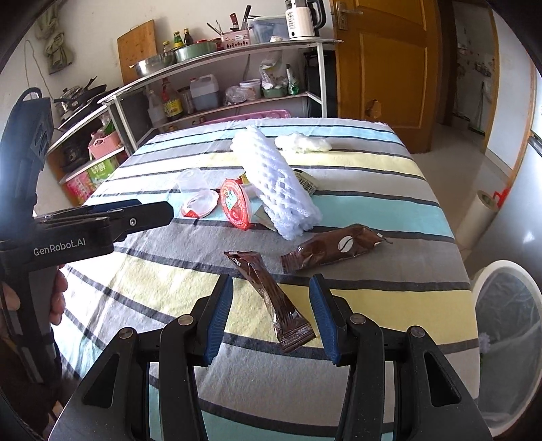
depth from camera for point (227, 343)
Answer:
0.12 m
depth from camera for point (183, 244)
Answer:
0.19 m
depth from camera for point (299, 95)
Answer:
1.04 m
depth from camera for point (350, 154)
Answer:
0.26 m
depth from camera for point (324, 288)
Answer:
0.10 m
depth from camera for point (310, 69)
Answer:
0.96 m
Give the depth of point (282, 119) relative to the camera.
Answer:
0.39 m
